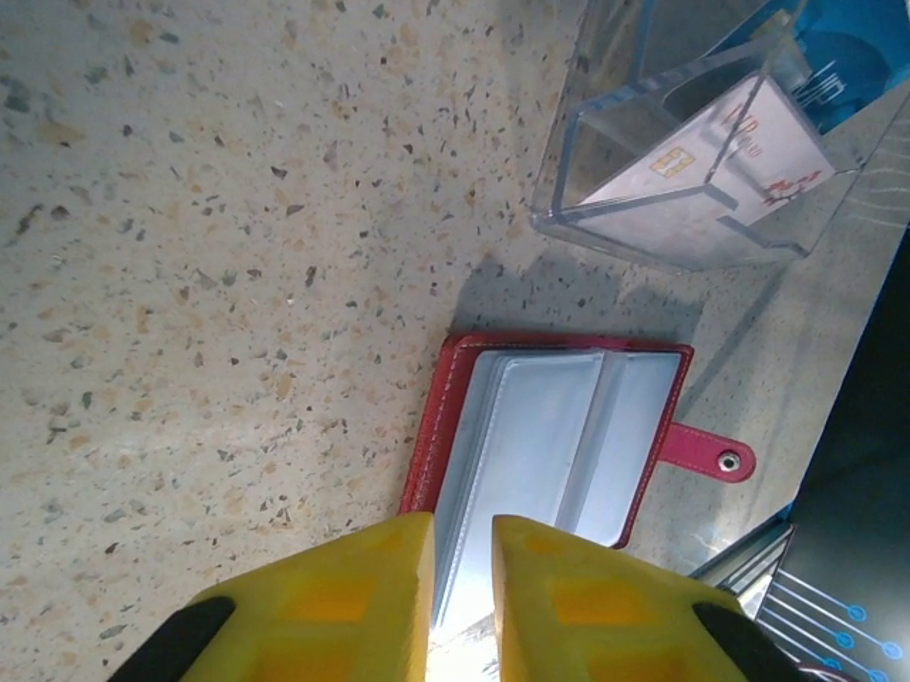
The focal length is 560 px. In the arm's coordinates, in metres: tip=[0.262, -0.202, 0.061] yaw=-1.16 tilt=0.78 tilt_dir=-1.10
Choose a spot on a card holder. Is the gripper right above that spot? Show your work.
Card holder: pixel (555, 441)
Where the gripper would land: (306, 423)
Offset right in the image ≈ 0.081 m
Offset up in the image ≈ -0.039 m
Image right, in the arm's axes = (cos(yaw), sin(yaw)) = (cos(-1.16), sin(-1.16)) = (0.399, -0.917)
Image up, in the arm's axes = (-sin(yaw), cos(yaw)) = (0.917, 0.399)
Move = offset right * image right + offset up * image up = 0.081 * (0.399, -0.917) + (-0.039) * (0.917, 0.399) = (-0.003, -0.090) m
Goal = tip + move = (0.262, -0.202) + (-0.003, -0.090) = (0.259, -0.292) m
Distance to move = sqrt((-0.003)^2 + (-0.090)^2) = 0.090 m
Lined up (within 0.02 m)? 0.090 >= 0.02, so no
